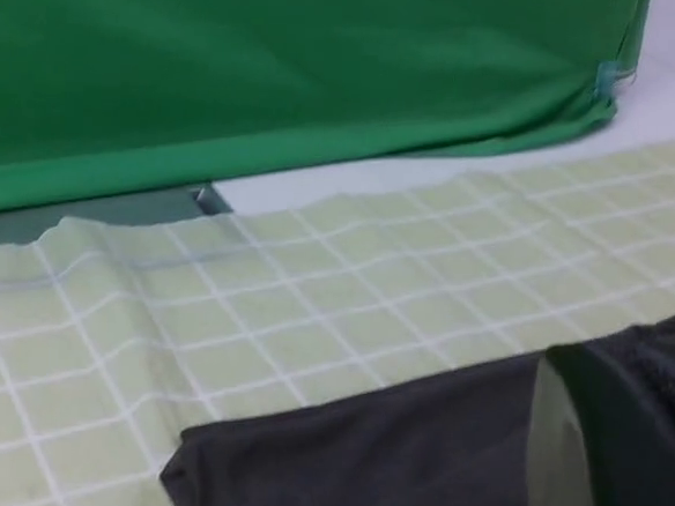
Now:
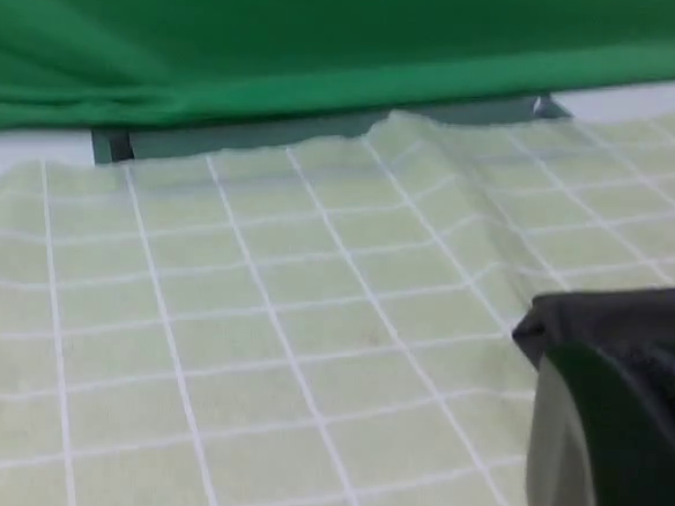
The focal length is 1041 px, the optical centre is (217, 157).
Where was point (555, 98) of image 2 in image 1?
[217, 187]
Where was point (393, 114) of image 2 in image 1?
[64, 220]
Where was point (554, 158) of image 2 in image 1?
[211, 260]
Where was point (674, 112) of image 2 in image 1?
[319, 201]
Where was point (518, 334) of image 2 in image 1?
[165, 476]
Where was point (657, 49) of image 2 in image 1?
[307, 137]
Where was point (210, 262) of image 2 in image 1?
out of view
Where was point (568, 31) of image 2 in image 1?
[229, 124]
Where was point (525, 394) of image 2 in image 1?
out of view
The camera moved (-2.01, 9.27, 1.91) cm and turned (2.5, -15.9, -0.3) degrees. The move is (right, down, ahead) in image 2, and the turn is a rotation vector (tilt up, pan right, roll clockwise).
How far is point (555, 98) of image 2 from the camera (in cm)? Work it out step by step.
In image 1: (217, 187)
Lens distortion: small
With the camera's turn undone = (217, 187) rotated by (-2.5, 15.9, 0.3) degrees = (514, 236)
Disparity in y = 236 - 98 = 138 px
Pixels from centre = 236 - 157 = 79 px
Depth = (focal length × move down - pixels from centre × move ahead) / disparity = (1041 × 9.27 - 79 × 1.91) / 138 = (9650.07 - 150.89) / 138 = 9499.18 / 138 = 68.8 cm
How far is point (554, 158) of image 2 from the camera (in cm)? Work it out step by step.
In image 1: (211, 260)
Lens distortion: small
With the camera's turn undone = (211, 260) rotated by (-2.5, 15.9, 0.3) degrees = (507, 312)
Disparity in y = 312 - 158 = 154 px
Pixels from centre = 312 - 157 = 155 px
Depth = (focal length × move down - pixels from centre × move ahead) / disparity = (1041 × 9.27 - 155 × 1.91) / 154 = (9650.07 - 296.05) / 154 = 9354.02 / 154 = 60.7 cm
